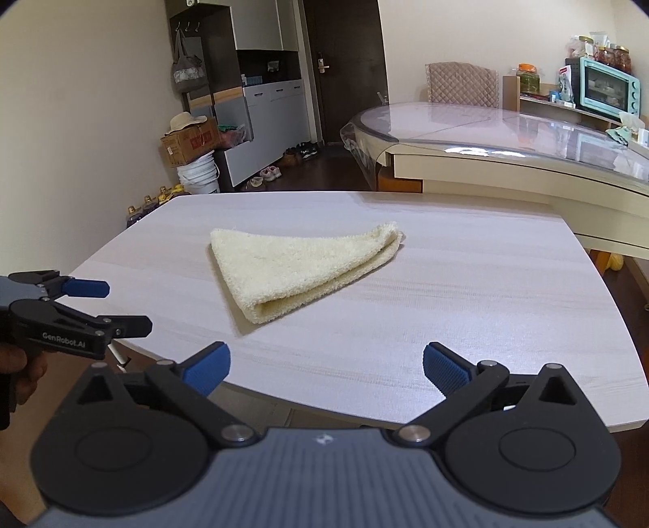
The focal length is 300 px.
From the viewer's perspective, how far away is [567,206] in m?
0.380

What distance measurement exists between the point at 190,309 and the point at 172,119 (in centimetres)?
216.3

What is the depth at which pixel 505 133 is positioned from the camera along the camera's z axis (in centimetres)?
47.1

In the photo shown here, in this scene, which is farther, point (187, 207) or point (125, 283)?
point (187, 207)

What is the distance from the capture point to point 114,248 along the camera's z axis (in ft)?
1.521

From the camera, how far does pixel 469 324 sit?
0.769 ft

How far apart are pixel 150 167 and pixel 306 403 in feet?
7.303

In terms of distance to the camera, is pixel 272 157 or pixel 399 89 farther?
pixel 272 157

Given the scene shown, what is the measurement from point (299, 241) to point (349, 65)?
3.368 meters

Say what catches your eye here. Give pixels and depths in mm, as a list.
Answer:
- chair (460, 83): 1312 mm

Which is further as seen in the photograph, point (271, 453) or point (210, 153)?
point (210, 153)

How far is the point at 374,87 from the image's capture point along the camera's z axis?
9.255 feet

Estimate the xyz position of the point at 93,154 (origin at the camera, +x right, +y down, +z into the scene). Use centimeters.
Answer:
(-146.1, -75.9, 135.1)

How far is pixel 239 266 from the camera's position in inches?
12.37

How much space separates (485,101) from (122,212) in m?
2.368

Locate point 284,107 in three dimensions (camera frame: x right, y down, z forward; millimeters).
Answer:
(-430, -1702, 2715)

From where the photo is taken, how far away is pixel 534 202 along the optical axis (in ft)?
1.337

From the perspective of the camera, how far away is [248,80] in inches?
92.53
